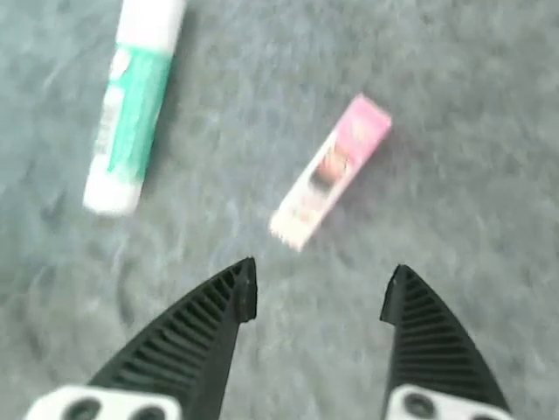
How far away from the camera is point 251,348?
18.0 cm

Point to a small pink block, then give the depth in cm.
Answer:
(329, 170), 15.4 cm

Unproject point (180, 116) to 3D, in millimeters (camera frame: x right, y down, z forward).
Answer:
(-44, -39, 164)

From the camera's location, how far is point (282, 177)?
0.546 feet

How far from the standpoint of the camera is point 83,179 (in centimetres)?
17.0

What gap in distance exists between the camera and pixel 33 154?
0.17 m

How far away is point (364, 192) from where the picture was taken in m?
0.17

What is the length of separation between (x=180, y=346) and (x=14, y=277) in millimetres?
129

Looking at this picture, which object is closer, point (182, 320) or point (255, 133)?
point (182, 320)

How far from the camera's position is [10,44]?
163mm

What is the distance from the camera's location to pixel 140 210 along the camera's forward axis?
0.17 meters

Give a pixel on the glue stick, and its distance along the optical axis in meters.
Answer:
(132, 114), 0.147 meters

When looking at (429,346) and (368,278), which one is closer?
(429,346)

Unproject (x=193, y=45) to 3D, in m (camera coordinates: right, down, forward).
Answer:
(-0.038, -0.067, 0.160)

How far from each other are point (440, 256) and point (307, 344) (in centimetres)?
7.1

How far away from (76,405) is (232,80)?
127 millimetres

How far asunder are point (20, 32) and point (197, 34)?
75 millimetres

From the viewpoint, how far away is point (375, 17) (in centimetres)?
15.7

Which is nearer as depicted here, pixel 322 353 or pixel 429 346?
pixel 429 346
